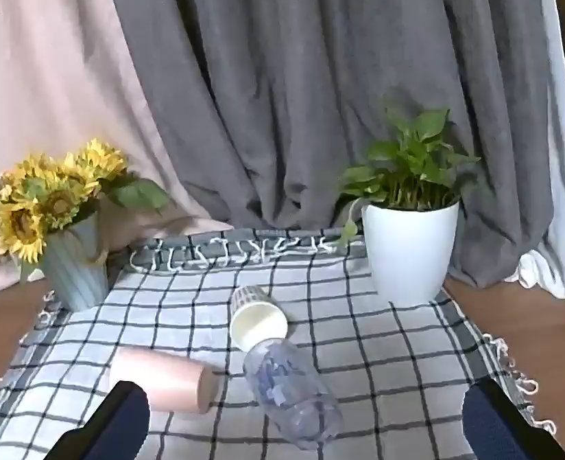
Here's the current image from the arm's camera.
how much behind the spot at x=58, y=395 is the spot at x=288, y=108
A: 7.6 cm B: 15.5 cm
B

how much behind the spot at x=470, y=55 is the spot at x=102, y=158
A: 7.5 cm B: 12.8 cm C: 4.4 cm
B

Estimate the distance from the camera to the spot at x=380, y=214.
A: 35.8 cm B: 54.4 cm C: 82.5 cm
B

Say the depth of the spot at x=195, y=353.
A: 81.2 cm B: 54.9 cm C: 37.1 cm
B

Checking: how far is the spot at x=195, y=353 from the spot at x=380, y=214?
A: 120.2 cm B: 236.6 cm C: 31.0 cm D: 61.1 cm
C

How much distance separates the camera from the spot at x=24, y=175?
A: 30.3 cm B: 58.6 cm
B

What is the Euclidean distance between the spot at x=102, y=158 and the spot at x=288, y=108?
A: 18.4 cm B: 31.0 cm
B

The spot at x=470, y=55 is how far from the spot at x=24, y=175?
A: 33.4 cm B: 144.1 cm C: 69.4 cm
C

